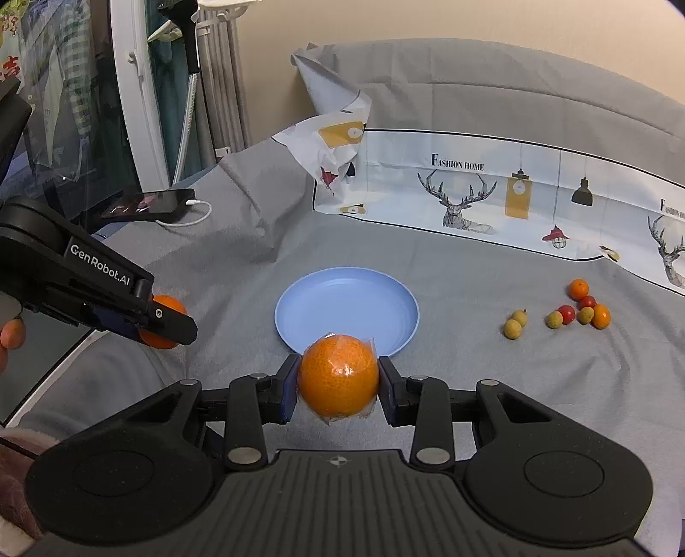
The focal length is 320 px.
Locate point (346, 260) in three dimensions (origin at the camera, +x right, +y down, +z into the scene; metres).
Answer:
(0.011, -0.048, 0.579)

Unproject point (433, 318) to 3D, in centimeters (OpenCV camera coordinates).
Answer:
(13.4, 4.6, 44.9)

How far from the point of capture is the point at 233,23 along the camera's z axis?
2.595 ft

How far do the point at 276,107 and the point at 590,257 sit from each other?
105.3 cm

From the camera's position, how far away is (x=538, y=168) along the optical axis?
59.5cm

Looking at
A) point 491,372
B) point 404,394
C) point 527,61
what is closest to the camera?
point 404,394

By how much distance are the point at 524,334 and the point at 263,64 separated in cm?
112.3

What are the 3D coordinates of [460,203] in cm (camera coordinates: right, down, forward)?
(28.5, -19.9, 71.5)

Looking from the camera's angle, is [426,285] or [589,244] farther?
[589,244]

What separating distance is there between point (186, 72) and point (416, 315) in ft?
2.981

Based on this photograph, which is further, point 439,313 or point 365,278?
point 365,278

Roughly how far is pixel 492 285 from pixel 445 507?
1.692ft

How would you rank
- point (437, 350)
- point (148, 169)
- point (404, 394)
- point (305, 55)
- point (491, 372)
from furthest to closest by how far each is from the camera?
point (148, 169)
point (305, 55)
point (437, 350)
point (491, 372)
point (404, 394)

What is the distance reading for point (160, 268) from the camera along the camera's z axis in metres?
0.362

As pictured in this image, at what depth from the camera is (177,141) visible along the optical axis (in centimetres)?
89.5

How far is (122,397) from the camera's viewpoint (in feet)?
0.894

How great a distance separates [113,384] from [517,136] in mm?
847

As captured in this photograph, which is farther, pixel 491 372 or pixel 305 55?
pixel 305 55

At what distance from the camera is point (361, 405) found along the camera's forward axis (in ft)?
0.370

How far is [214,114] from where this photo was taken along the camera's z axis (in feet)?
2.812

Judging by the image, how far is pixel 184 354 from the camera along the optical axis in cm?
36.7

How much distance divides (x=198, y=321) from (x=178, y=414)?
36.1cm

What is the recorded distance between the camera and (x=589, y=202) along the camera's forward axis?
0.562 m
